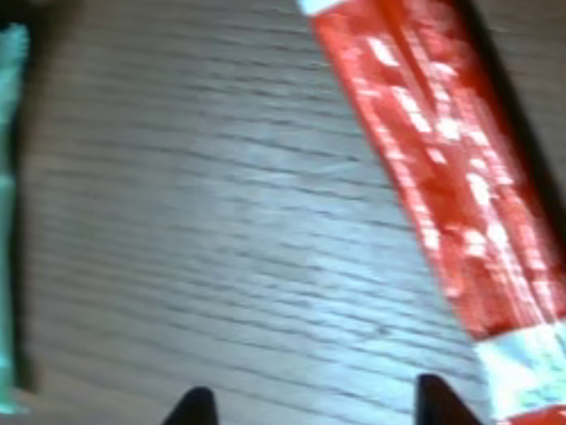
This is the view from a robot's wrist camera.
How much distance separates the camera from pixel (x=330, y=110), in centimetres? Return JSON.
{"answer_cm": 17.0}
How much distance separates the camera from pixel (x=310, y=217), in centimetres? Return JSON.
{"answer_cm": 18.3}
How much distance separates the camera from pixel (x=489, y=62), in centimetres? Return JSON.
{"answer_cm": 15.5}
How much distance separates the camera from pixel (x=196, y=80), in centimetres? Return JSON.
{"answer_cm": 17.7}
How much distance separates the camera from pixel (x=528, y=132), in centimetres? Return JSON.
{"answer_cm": 15.9}
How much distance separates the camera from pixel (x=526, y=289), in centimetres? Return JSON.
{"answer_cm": 16.3}
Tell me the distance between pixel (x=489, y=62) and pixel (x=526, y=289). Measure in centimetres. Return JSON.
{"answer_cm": 5.1}
